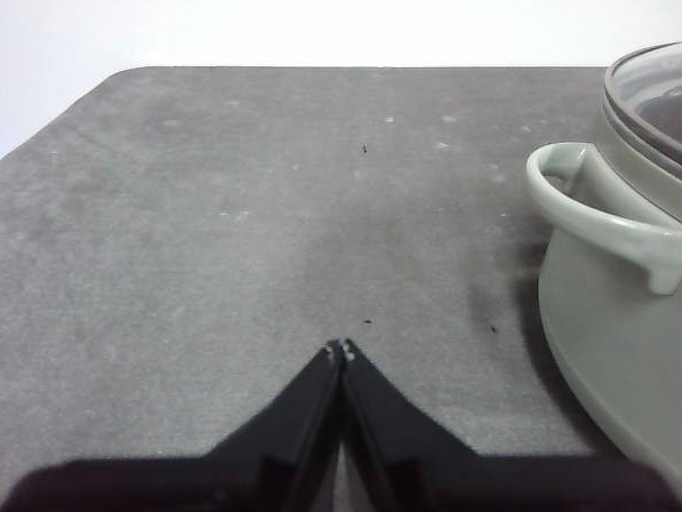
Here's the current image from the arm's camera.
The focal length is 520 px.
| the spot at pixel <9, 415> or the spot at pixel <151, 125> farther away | the spot at pixel <151, 125> |
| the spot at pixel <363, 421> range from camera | 89 mm |
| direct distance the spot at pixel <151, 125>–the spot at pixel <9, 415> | 382 mm |
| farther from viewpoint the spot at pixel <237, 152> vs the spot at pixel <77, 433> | the spot at pixel <237, 152> |
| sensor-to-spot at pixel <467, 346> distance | 290 mm |
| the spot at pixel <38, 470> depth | 232 mm |
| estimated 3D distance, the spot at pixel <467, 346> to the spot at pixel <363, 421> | 213 mm |
